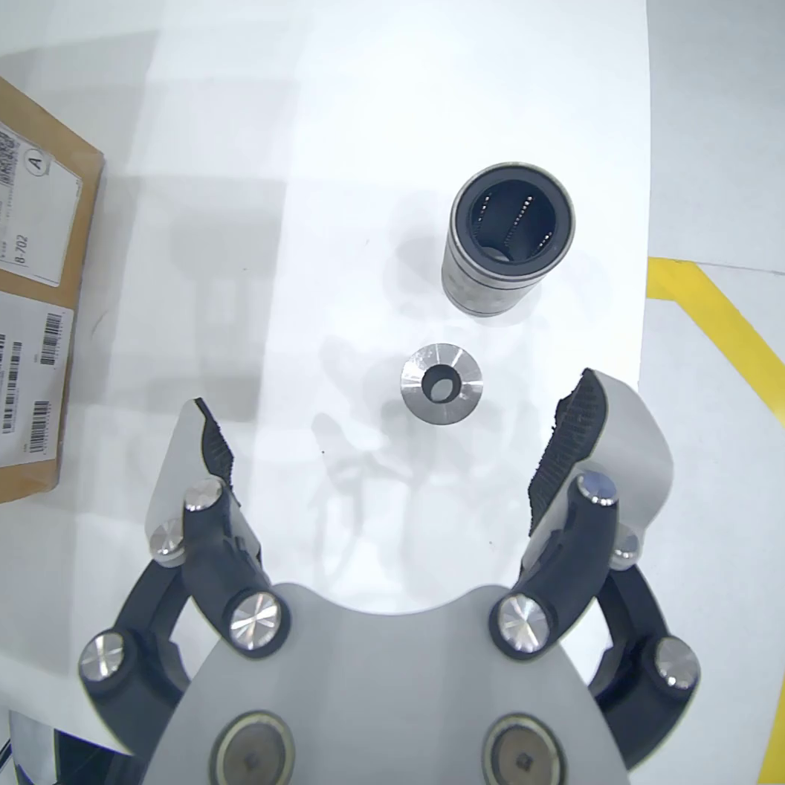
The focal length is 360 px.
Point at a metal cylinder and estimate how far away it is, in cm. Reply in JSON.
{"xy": [511, 216], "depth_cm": 17.2}
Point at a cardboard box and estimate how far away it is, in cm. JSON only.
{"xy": [19, 178], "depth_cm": 18.0}
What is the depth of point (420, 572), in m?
0.210
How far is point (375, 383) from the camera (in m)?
0.216
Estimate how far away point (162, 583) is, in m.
0.077
